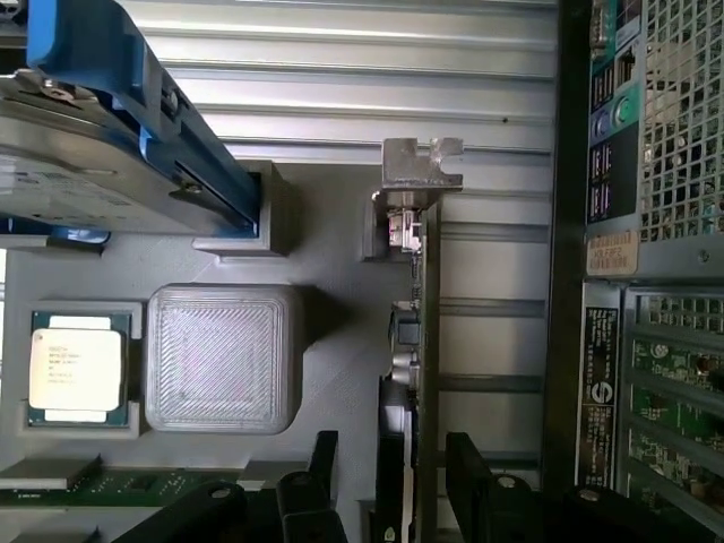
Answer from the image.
Q: Tell me how far into the scene the spot at pixel (x=506, y=224) sits, measured from the camera. Measure in millimeters.
A: 229
Q: Check whether the camera can see a memory stick. Reply YES or NO.
A: YES
Q: Locate the grey square block and estimate the distance from the camera (millimeters).
A: (x=221, y=356), 81 millimetres
Q: Say which is more distant from the camera: the spot at pixel (x=161, y=91) or the grey fixture tray at (x=338, y=341).
A: grey fixture tray at (x=338, y=341)
Q: distance from camera to the spot at pixel (x=50, y=117), in millimeters?
A: 83
